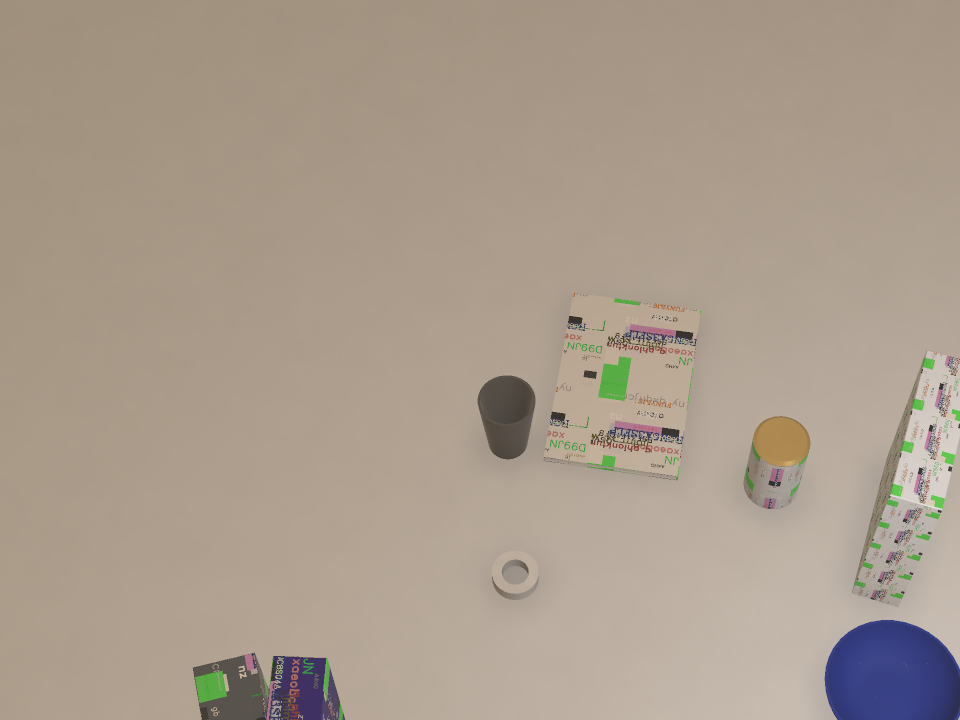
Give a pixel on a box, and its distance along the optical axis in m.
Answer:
(912, 482), 1.843 m

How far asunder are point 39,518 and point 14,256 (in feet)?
1.30

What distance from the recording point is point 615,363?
7.279 ft

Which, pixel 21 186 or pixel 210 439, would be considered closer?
pixel 210 439

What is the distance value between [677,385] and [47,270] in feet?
2.78

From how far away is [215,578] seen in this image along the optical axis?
2.10 meters

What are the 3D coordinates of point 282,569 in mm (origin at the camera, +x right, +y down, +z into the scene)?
(-237, 251, 2101)

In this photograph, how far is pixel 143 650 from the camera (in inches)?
80.85

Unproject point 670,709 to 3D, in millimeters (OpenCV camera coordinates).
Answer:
(217, 399, 1998)

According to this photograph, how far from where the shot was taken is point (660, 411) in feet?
7.16

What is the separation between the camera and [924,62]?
97.00 inches

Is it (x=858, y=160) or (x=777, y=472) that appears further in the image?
(x=858, y=160)

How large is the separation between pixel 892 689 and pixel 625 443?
431 mm

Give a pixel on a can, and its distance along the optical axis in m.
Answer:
[776, 462], 2.019 m

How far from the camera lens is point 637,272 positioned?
2300mm

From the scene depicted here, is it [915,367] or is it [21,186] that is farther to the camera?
[21,186]

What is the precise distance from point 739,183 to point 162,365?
80.6 centimetres

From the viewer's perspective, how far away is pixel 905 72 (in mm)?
2456

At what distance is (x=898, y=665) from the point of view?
6.598 feet
